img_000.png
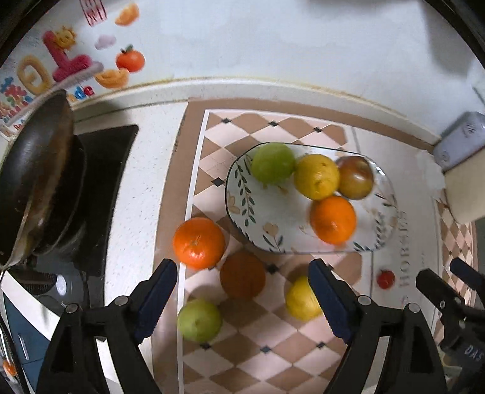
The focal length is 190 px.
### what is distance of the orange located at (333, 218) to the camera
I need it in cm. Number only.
20.7

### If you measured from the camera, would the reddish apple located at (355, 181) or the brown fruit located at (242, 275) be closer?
brown fruit

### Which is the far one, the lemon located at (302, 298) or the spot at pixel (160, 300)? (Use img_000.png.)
lemon located at (302, 298)

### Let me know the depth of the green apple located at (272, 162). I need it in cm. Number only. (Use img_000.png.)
23.1

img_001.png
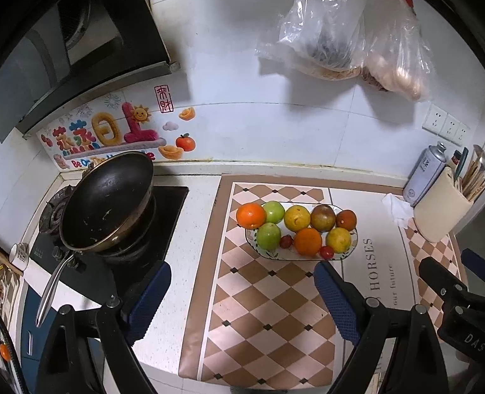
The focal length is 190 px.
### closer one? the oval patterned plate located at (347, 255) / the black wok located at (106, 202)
oval patterned plate

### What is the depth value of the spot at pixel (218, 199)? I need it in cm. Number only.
53.0

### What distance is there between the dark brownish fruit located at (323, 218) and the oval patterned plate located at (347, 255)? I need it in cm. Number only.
10.5

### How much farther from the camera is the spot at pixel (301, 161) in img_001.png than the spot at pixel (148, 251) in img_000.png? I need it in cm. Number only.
29.7

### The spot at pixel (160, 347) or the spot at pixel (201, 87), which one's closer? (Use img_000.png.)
spot at pixel (160, 347)

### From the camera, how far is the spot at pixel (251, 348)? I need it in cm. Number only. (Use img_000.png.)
20.1

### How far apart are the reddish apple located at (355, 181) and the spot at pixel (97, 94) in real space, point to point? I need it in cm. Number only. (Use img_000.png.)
51.7

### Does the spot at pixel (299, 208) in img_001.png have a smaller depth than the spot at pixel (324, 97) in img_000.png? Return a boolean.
false

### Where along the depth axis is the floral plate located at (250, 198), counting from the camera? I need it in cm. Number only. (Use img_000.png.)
26.2

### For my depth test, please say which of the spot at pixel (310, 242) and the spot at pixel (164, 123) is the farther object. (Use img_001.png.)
spot at pixel (164, 123)

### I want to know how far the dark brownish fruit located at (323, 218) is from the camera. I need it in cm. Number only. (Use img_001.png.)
40.4

